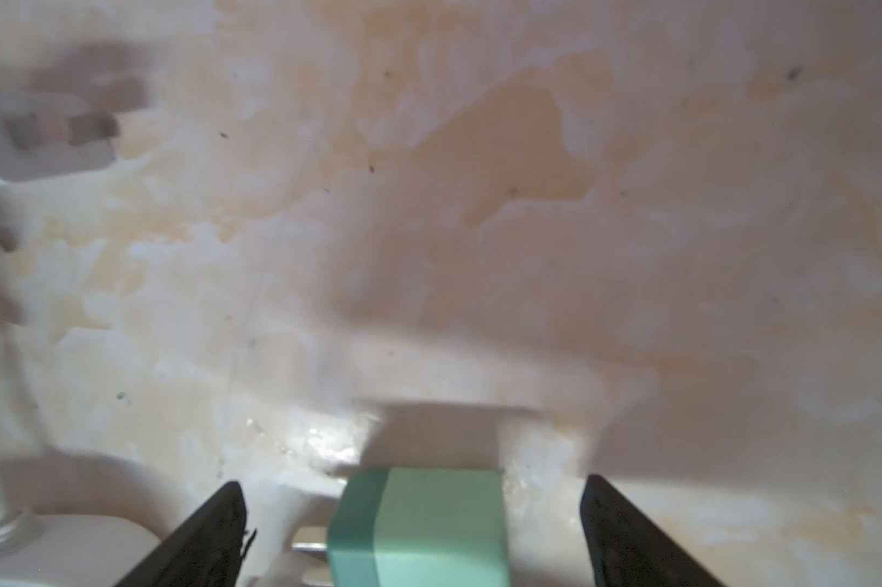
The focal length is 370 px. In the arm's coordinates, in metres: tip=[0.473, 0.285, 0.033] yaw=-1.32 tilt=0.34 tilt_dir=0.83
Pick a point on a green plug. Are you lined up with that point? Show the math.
Green plug: pixel (423, 542)
Going straight down, the gripper lands at: (409, 486)
Error right in the picture: about 0.005 m
Error up in the picture: about -0.008 m
Picture right, in the arm's axes = (cos(yaw), sin(yaw)) = (cos(-1.32), sin(-1.32)) = (0.248, -0.969)
Picture up, in the arm's axes = (-sin(yaw), cos(yaw)) = (0.969, 0.248)
Move = error right * picture right + error up * picture up = 0.005 * (0.248, -0.969) + (-0.008) * (0.969, 0.248) = (-0.007, -0.007) m
Goal = tip + move = (0.473, 0.285) + (-0.007, -0.007) = (0.466, 0.278) m
Distance to move = sqrt((-0.007)^2 + (-0.007)^2) = 0.010 m
Lined up (within 0.02 m)? 0.010 < 0.02, so yes
